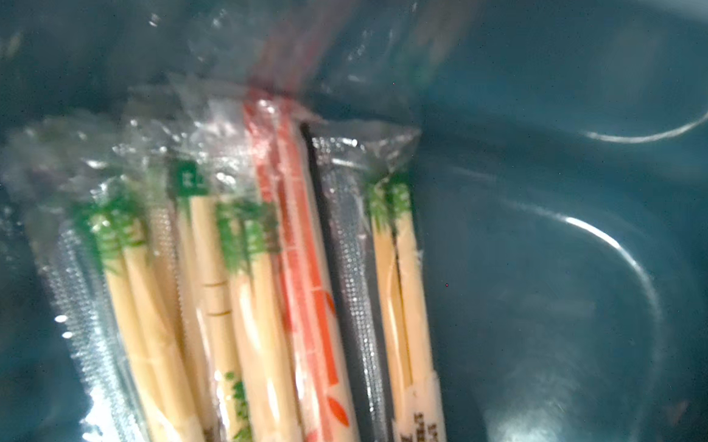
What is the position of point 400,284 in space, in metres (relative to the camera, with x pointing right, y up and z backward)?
(0.010, -0.013, -0.085)

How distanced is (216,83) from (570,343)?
0.092 m

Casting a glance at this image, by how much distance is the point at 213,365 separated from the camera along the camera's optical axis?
0.293 feet

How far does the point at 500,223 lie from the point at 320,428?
0.057 meters

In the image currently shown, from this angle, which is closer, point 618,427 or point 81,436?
point 618,427

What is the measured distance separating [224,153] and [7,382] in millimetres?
67

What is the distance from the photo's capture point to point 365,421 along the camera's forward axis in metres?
0.091

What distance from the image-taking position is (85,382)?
0.330 ft

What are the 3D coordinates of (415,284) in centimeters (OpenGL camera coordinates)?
(1.3, -1.3, -8.4)

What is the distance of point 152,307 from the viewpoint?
0.089 metres

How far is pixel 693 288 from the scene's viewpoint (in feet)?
0.245

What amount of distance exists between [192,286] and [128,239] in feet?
0.045

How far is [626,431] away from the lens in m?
0.084

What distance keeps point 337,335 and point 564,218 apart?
2.09 inches

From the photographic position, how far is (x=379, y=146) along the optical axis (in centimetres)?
8.4

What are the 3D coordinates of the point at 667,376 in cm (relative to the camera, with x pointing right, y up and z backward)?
(7.3, -3.3, -8.0)

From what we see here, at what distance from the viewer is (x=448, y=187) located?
3.38 inches

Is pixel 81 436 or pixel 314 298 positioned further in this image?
pixel 81 436

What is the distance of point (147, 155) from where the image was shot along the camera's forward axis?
8.9 cm
